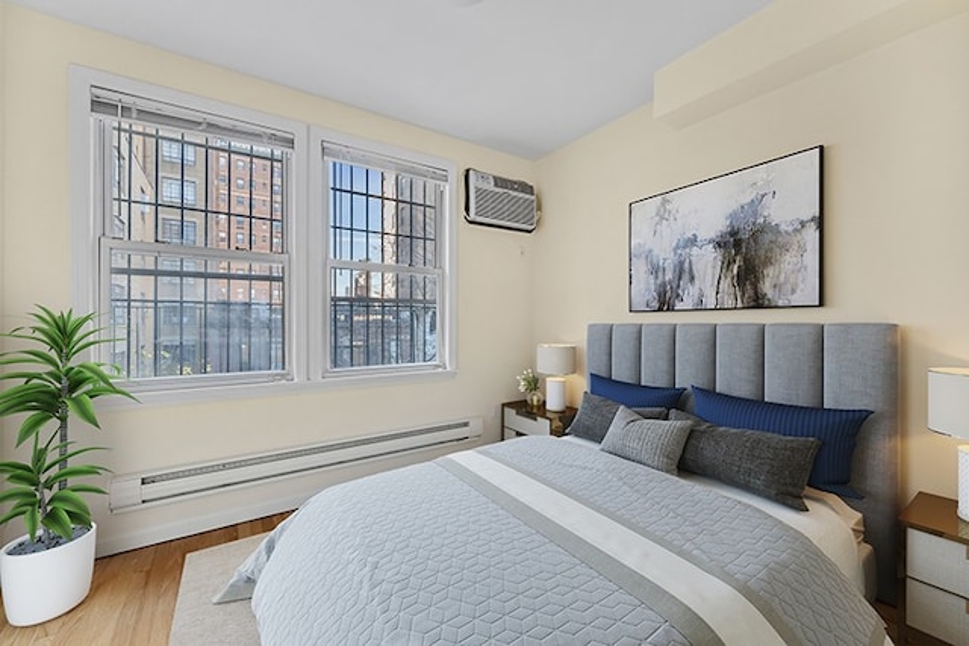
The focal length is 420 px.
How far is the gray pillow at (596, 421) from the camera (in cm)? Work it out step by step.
Edges: (603, 397), (583, 439)
True size ≈ 28.0 cm
Apparent size = √((603 - 583)² + (439 - 397)²) = 47 px
Distance from the camera = focal length · true size / apparent size = 420 · 28.0 / 47 = 250.2 cm
